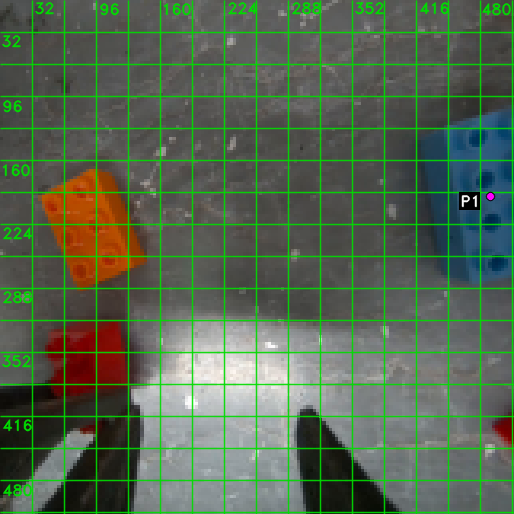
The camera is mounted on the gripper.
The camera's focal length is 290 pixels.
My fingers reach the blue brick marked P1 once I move 109 millimeters right, 56 millimeters up and 56 millimeters forward.
